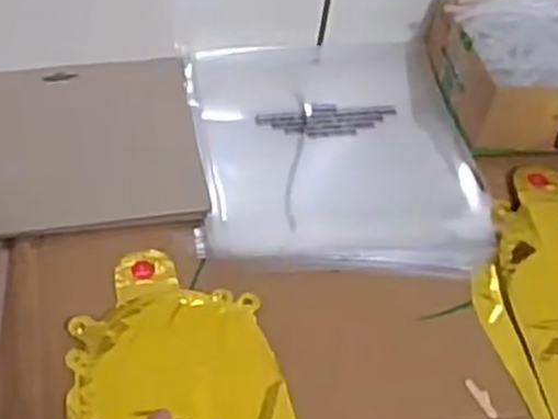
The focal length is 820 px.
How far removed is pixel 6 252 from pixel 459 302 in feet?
1.013

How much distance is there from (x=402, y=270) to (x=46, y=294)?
0.243 meters

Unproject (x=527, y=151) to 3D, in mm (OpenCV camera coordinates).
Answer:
(199, -46, 661)

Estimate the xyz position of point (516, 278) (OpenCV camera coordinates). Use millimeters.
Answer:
(164, 47, 574)

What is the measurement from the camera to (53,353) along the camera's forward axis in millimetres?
512

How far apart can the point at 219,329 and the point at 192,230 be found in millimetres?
85

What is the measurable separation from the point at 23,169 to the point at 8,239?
0.110 meters

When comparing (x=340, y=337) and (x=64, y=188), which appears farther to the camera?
(x=64, y=188)

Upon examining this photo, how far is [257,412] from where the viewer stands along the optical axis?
19.71 inches

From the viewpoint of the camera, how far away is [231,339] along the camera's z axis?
1.728 ft

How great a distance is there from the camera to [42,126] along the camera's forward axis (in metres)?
0.655

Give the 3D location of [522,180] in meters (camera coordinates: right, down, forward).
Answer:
(0.187, -0.023, 0.637)

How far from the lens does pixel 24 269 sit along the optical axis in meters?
0.542

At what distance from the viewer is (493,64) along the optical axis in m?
0.637

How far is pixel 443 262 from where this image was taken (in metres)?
0.583

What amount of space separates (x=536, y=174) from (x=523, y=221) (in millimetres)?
59

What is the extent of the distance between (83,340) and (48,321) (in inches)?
1.17

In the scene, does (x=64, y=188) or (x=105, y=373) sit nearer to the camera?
(x=105, y=373)

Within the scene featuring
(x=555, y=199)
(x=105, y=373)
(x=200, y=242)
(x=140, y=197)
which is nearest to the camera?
(x=105, y=373)

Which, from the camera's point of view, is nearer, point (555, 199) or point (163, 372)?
point (163, 372)

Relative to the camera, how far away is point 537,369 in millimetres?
536

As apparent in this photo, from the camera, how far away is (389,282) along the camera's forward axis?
572mm

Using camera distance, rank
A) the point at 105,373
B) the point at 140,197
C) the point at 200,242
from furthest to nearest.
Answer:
1. the point at 140,197
2. the point at 200,242
3. the point at 105,373
